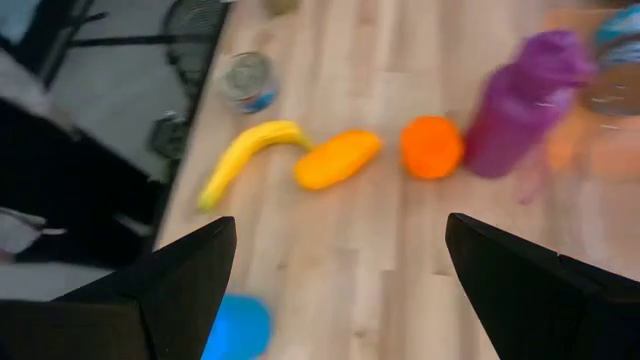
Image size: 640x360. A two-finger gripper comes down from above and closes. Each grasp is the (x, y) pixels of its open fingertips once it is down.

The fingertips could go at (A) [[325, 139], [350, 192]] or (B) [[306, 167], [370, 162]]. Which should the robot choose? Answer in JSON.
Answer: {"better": "A", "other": "finger_hits_object"}

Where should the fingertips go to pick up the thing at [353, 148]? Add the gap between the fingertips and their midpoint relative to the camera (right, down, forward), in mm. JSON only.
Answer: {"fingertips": [[317, 143], [356, 188]], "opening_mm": 83, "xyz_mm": [24, -16, 420]}

